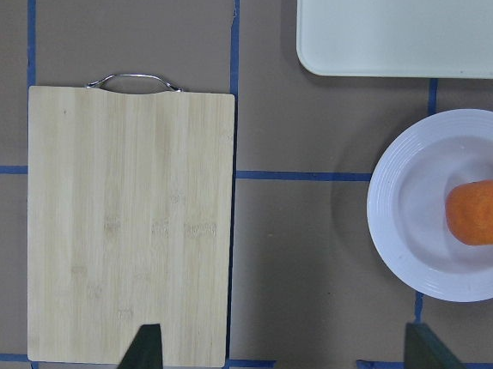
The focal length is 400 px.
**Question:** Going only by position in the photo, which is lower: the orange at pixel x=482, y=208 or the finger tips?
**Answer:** The finger tips

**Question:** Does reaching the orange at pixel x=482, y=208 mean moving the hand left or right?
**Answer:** Right

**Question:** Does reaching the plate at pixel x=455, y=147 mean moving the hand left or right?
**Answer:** Right

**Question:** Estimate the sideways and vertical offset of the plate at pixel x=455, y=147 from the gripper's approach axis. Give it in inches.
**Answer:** Right: 8.9 in, up: 2.9 in

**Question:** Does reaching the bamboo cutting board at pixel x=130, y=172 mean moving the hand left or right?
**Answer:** Left

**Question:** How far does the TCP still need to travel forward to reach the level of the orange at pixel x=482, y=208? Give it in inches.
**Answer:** 10.9 in

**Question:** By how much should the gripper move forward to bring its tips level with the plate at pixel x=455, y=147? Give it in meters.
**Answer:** 0.318 m

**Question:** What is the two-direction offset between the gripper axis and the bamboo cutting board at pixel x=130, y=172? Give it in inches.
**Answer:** Left: 6.0 in, up: 1.8 in

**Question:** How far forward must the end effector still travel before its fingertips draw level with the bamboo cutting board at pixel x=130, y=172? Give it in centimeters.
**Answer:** 31.2 cm

